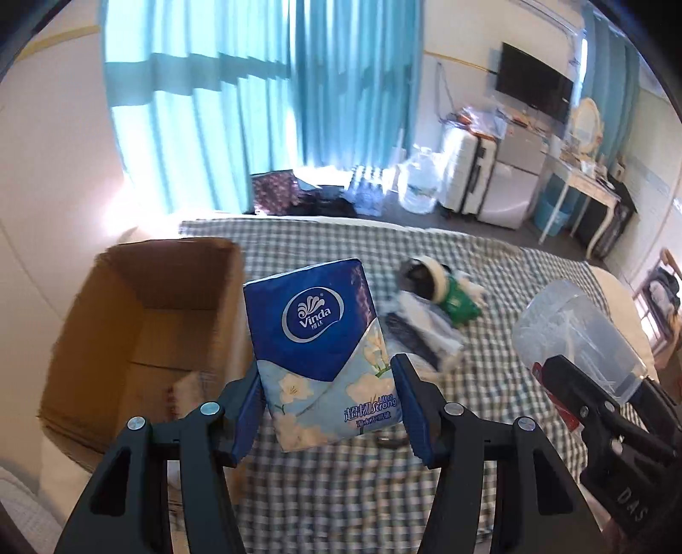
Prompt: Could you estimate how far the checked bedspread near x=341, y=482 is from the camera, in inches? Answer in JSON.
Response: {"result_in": 9.4}

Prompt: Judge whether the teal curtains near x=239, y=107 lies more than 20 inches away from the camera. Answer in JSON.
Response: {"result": true}

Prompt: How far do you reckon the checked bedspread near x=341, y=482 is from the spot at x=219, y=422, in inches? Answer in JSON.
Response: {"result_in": 9.6}

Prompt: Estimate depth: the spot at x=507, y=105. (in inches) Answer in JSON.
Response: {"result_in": 46.9}

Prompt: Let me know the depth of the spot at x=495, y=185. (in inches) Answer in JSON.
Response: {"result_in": 55.0}

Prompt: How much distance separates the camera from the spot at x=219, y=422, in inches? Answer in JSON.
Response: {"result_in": 2.8}

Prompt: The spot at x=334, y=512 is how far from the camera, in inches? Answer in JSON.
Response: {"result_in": 8.4}

